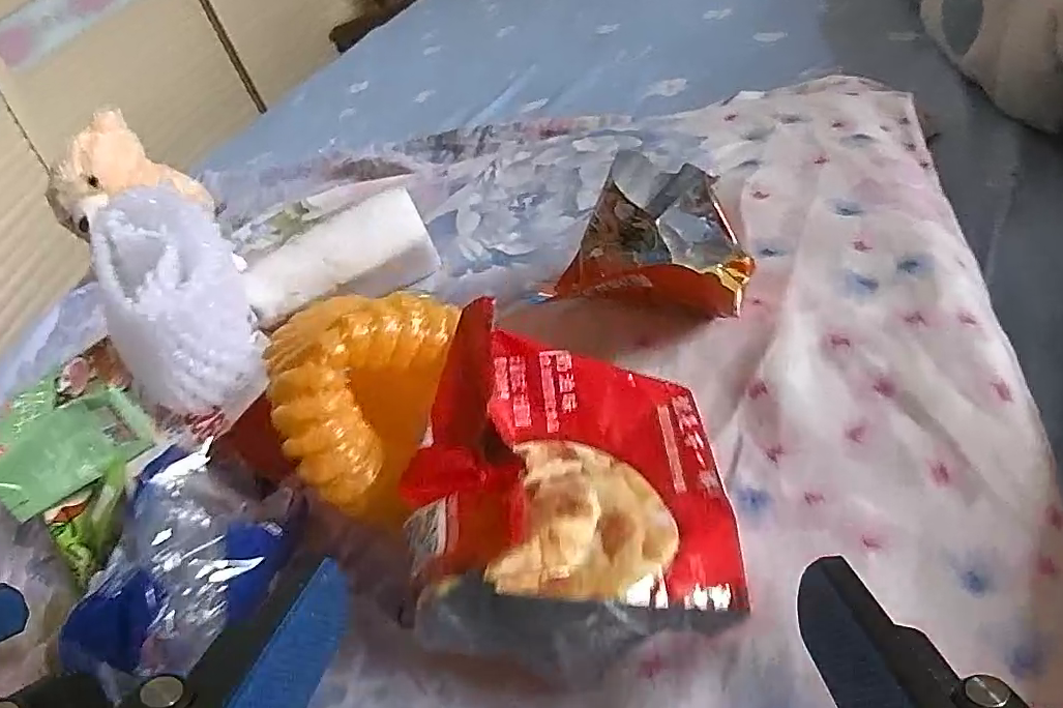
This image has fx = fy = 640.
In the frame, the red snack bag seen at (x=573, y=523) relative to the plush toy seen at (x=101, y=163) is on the right.
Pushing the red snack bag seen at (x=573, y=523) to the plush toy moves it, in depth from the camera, farther
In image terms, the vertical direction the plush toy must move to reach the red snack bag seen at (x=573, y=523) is down.
